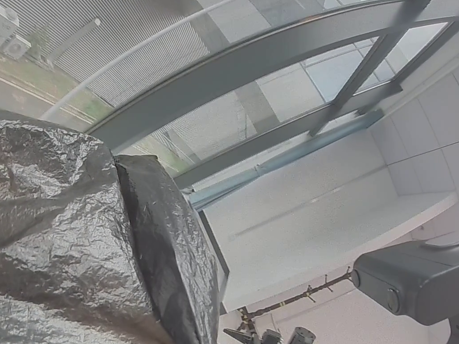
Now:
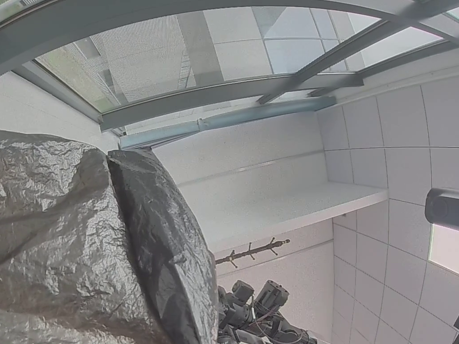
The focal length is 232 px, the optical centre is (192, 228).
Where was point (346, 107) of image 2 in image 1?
[394, 116]
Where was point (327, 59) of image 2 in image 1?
[356, 79]
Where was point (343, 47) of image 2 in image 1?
[365, 64]
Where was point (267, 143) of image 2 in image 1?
[327, 172]
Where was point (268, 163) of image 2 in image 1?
[332, 192]
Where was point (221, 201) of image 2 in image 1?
[293, 238]
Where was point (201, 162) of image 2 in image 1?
[267, 204]
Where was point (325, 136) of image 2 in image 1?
[384, 150]
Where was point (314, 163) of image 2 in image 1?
[380, 181]
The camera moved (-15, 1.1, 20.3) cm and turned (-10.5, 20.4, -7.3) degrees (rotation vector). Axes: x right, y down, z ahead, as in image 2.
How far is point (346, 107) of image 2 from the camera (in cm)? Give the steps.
In image 1: (394, 116)
Lens distortion: too large to triangulate
Depth by eye ≈ 259.1 cm
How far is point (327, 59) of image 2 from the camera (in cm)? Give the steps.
In image 1: (356, 79)
Lens distortion: too large to triangulate
Depth by eye ≈ 148.6 cm
